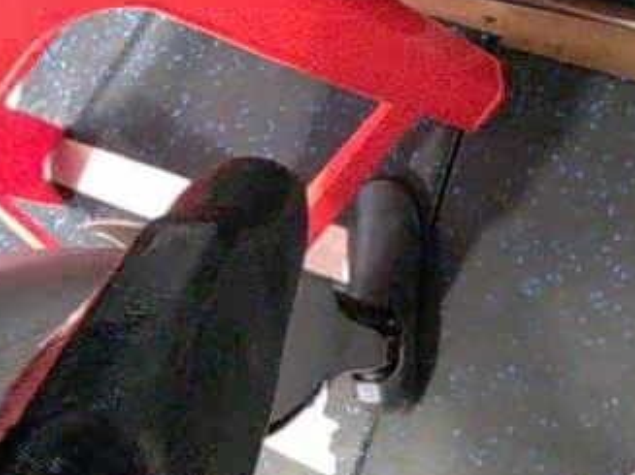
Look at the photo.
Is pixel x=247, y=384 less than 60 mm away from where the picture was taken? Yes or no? no
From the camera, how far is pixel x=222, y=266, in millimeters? approx. 74 mm
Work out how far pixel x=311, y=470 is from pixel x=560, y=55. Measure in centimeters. approx. 43.9 cm
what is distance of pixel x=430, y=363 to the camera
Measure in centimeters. approx. 68.8 cm
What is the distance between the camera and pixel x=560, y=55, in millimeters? approx. 657 mm
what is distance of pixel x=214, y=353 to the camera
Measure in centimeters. approx. 7.2 cm
